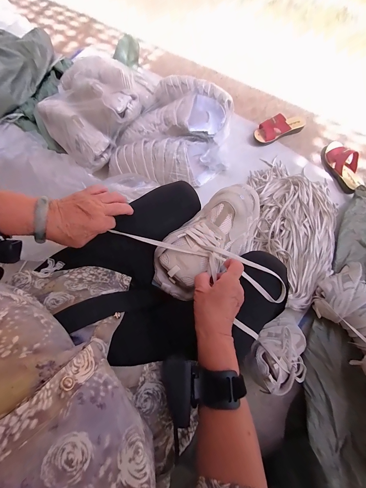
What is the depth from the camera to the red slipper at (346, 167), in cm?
85.7
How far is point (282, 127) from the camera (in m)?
0.88
